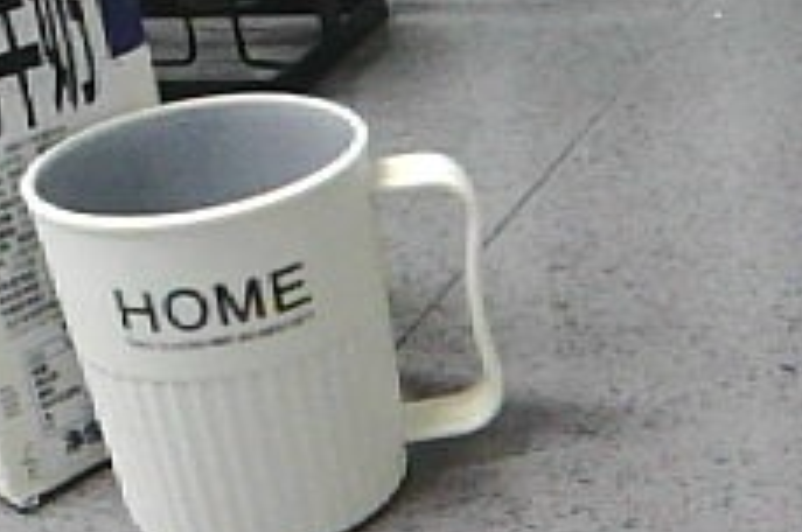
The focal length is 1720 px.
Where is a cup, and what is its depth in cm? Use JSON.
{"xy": [204, 225], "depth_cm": 38.3}
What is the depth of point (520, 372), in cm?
50.8
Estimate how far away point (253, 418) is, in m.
0.411
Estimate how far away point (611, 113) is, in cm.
68.2
